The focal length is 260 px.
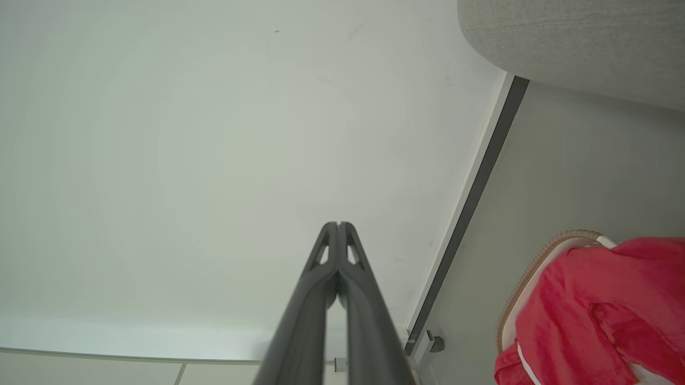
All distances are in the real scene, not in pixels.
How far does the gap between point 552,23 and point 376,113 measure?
449 millimetres

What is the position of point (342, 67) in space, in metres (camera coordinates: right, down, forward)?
(0.004, -0.320, 0.575)

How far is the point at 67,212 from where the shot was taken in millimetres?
708

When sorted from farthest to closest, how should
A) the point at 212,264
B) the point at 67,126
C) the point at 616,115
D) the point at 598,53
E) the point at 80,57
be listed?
the point at 212,264
the point at 67,126
the point at 80,57
the point at 616,115
the point at 598,53

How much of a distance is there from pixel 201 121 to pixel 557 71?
26.05 inches

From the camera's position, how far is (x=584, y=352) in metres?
0.33

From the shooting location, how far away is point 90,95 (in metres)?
0.56

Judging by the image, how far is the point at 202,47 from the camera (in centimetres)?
53.6

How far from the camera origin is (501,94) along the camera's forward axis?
61.6 cm

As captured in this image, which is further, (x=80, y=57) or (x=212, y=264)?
(x=212, y=264)

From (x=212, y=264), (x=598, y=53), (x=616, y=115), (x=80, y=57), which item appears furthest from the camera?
(x=212, y=264)

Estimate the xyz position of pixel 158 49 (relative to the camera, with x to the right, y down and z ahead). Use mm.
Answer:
(-379, -338, 531)

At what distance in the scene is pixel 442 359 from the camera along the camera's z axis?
0.94 meters

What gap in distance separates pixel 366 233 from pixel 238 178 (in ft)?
1.33

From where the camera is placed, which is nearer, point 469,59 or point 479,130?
point 469,59

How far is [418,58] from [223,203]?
2.020 feet

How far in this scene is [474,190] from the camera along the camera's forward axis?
0.76m

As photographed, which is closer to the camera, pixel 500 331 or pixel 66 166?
pixel 500 331

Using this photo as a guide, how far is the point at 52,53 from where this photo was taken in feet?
1.67

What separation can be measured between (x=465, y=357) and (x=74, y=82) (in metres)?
1.25

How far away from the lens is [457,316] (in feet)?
2.84

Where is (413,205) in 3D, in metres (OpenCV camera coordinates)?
(0.216, -0.020, 0.782)

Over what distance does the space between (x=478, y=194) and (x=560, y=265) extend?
429mm
